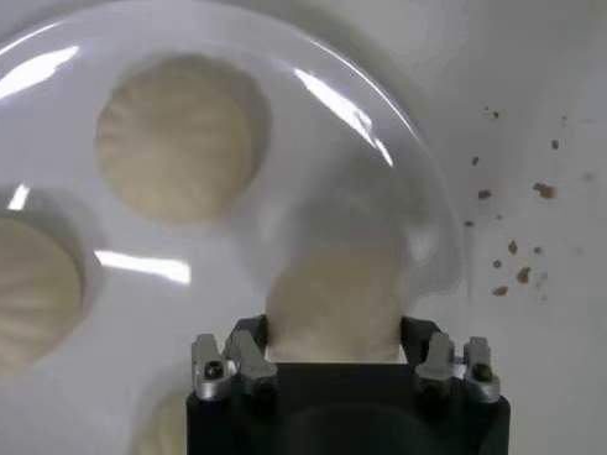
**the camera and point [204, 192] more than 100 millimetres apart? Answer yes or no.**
yes

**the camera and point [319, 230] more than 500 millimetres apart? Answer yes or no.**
no

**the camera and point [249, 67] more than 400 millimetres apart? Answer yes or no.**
no

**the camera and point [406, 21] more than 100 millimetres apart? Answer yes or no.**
yes

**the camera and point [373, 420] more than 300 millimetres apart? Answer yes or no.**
no

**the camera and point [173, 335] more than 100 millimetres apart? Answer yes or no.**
yes

